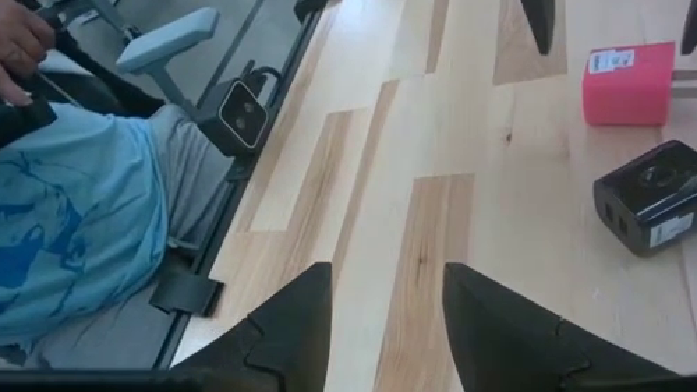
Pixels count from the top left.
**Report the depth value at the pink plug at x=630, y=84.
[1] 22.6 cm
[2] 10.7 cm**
1

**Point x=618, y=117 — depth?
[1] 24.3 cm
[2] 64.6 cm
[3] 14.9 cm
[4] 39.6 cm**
1

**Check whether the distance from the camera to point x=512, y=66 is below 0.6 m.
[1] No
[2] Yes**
2

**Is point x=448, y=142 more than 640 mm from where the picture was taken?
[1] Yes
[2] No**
2

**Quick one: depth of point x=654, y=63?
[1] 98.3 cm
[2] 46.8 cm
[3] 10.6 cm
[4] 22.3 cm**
4

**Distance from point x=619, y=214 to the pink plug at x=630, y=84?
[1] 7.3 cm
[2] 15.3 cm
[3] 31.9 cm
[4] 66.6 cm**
1

